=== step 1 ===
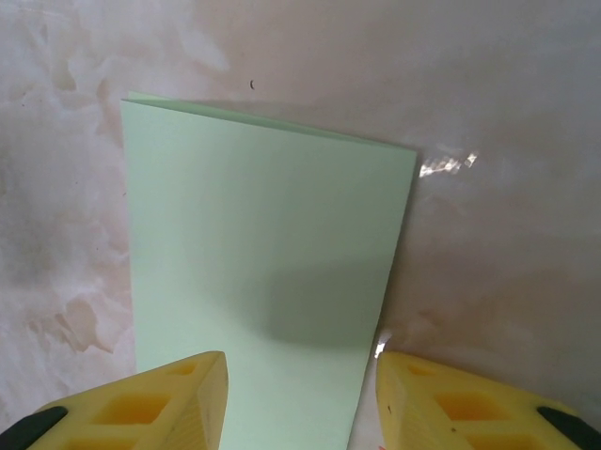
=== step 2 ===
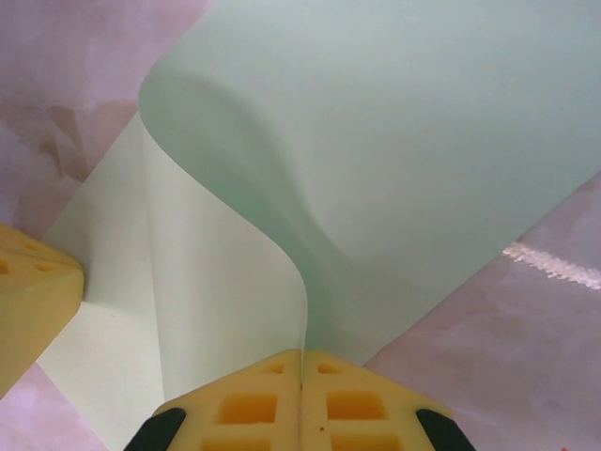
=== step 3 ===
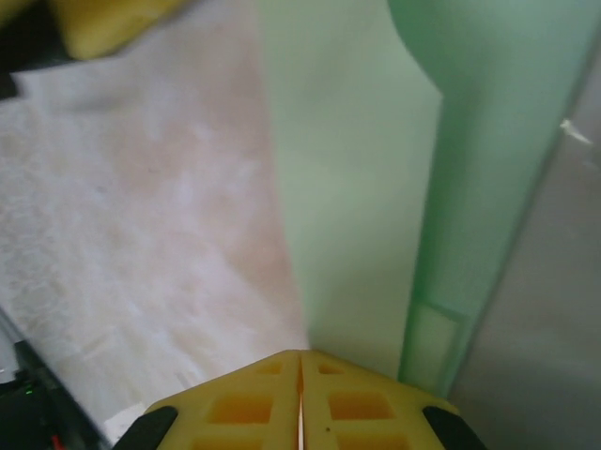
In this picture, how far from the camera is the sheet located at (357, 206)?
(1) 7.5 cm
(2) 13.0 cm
1

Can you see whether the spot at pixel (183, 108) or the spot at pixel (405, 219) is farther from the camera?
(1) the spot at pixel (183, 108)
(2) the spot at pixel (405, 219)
1

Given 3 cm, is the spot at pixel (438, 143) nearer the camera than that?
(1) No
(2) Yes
1

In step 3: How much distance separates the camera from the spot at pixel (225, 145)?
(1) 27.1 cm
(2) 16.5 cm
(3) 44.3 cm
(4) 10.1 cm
4

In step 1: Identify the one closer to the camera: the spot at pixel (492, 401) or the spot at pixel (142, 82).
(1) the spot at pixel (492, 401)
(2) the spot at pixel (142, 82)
1

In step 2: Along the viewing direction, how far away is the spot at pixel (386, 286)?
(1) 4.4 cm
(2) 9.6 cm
2

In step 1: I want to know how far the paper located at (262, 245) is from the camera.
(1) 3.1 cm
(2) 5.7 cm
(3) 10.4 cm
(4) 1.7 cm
3

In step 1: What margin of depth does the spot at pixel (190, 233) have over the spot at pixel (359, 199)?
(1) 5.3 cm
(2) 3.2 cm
2

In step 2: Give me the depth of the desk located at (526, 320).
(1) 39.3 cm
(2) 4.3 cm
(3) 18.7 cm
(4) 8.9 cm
4

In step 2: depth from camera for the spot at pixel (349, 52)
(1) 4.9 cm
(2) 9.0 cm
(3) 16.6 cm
2

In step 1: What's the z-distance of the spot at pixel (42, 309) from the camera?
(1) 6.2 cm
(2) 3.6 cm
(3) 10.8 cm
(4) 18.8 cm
4

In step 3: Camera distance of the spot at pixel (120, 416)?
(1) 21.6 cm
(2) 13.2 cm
1

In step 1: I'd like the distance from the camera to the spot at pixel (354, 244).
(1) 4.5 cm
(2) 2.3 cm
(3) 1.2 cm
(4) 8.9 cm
4

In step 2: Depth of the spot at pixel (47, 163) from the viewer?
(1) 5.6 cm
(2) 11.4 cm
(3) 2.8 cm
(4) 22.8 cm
2

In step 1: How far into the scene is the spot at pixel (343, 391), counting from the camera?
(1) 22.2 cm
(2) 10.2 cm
2

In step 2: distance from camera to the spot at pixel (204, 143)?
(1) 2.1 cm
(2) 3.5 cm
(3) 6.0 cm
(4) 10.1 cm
4

